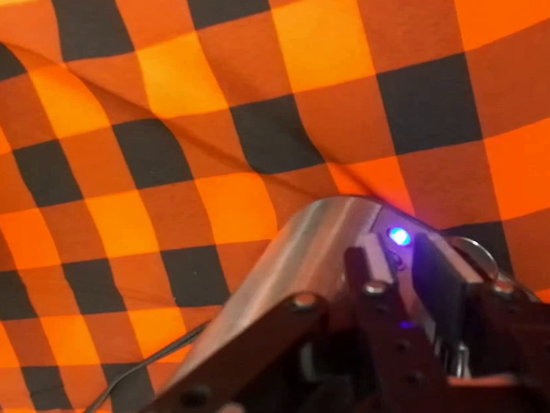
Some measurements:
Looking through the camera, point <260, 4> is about 24.7 cm away.
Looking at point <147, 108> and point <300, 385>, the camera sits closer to point <300, 385>.
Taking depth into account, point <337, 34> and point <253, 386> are 19.1 cm apart.
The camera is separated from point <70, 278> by 36.0 cm.
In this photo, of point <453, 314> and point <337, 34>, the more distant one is point <337, 34>.
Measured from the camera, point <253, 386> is 9.4 cm away.
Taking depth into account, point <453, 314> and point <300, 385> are 5.4 cm apart.
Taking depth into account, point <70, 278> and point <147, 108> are 14.8 cm apart.
